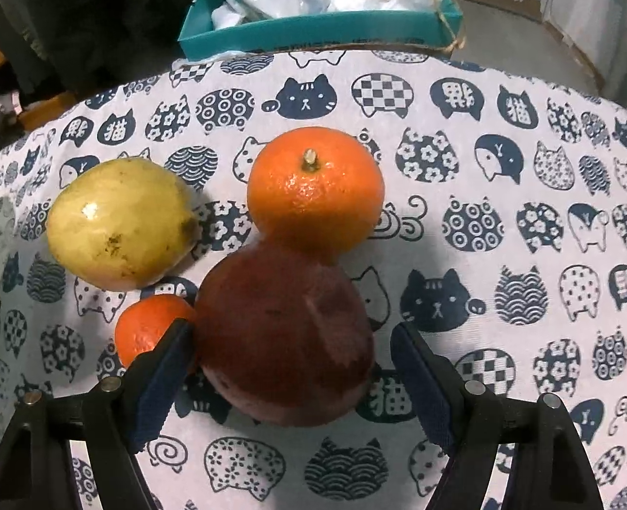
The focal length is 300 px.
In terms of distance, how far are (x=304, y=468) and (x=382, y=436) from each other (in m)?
0.041

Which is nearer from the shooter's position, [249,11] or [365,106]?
[365,106]

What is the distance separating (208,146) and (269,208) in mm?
92

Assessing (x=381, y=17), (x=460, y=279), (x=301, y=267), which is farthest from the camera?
(x=381, y=17)

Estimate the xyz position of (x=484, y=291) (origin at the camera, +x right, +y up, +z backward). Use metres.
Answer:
(0.093, -0.020, -0.144)

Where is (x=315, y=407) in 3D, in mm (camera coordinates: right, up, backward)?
(1, -48, -85)

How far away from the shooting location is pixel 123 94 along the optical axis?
0.621 ft

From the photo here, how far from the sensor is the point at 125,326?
0.111 meters

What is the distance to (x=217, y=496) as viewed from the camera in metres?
0.113

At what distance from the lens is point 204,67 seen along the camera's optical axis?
0.609ft

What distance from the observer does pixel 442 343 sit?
5.44 inches

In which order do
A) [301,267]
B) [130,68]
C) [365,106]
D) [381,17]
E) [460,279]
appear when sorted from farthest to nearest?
[130,68], [381,17], [365,106], [460,279], [301,267]

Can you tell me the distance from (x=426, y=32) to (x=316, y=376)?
14.69 inches

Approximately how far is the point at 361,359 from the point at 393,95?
0.162 metres

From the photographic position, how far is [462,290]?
0.477 ft

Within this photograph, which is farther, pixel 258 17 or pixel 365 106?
pixel 258 17

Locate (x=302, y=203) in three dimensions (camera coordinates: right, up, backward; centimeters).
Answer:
(-0.4, 2.0, -11.5)

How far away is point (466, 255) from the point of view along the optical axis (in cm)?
15.1

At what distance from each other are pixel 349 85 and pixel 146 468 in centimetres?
26.5

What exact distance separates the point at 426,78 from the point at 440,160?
0.201 feet

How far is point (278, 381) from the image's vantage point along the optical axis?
0.273 ft

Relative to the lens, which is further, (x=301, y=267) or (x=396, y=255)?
(x=396, y=255)

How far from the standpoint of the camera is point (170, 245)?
0.418ft
